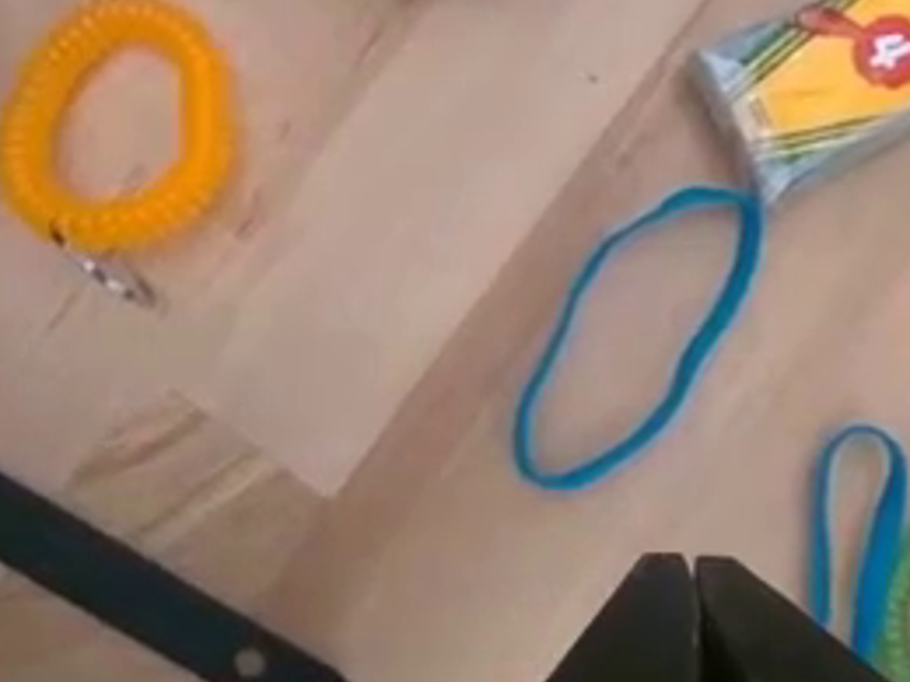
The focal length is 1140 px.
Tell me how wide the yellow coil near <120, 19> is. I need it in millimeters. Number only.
47
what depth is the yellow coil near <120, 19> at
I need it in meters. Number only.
0.234
